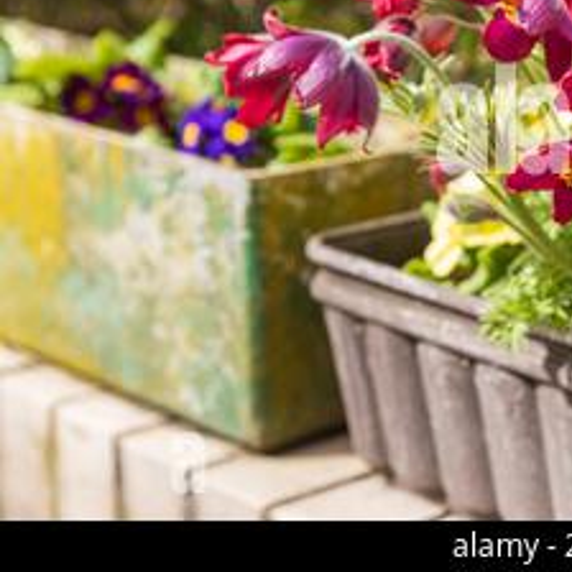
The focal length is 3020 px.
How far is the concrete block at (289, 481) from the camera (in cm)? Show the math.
Edges: (192, 497), (370, 468)
Physical span: about 8.9 cm
Apparent span = sqrt((370 - 192)^2 + (497 - 468)^2) = 180 px
Distance from the camera = focal length * physical span / apparent span = 3020 * 8.9 / 180 = 149.3 cm
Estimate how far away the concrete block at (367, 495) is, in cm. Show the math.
Edges: (271, 511), (445, 510)
Physical span: about 8.4 cm
Apparent span = sqrt((445 - 271)^2 + (511 - 510)^2) = 174 px
Distance from the camera = focal length * physical span / apparent span = 3020 * 8.4 / 174 = 145.8 cm
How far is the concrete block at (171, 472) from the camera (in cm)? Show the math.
Edges: (118, 452), (239, 452)
Physical span: about 6.1 cm
Apparent span = 239 - 118 = 121 px
Distance from the camera = focal length * physical span / apparent span = 3020 * 6.1 / 121 = 152.2 cm
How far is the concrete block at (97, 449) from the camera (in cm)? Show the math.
Edges: (106, 394), (106, 519)
Physical span: about 6.6 cm
Apparent span = 519 - 394 = 125 px
Distance from the camera = focal length * physical span / apparent span = 3020 * 6.6 / 125 = 159.5 cm
